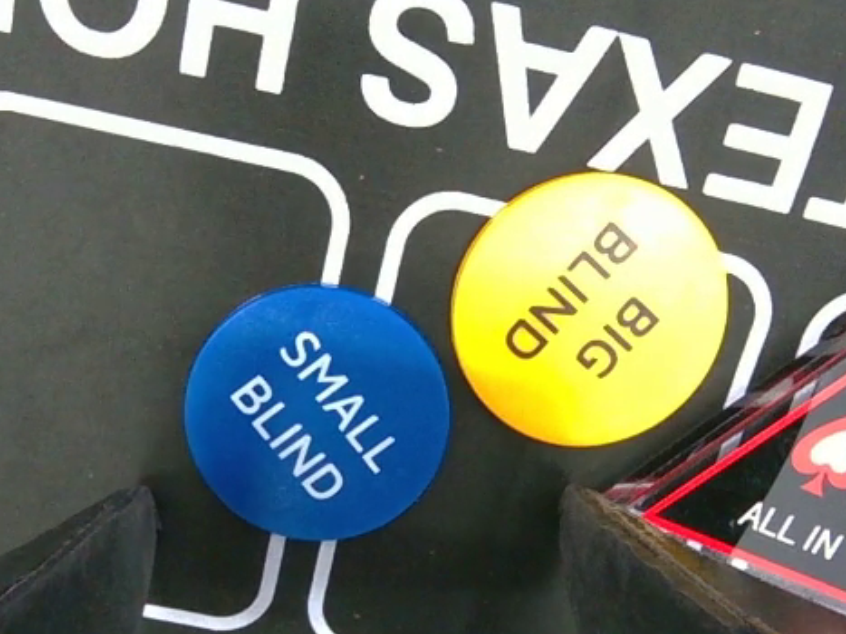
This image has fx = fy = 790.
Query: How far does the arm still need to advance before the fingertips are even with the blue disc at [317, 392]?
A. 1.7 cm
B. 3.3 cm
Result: A.
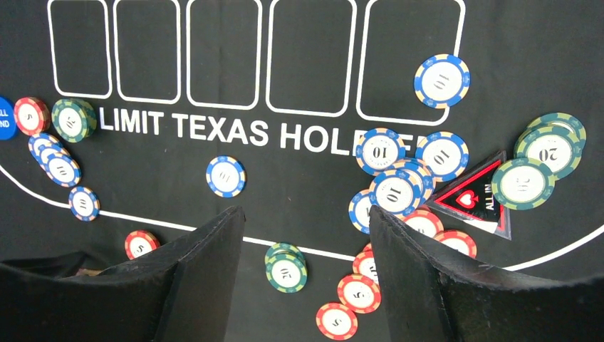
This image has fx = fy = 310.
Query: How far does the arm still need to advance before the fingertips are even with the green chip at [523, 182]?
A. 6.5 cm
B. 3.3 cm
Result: A.
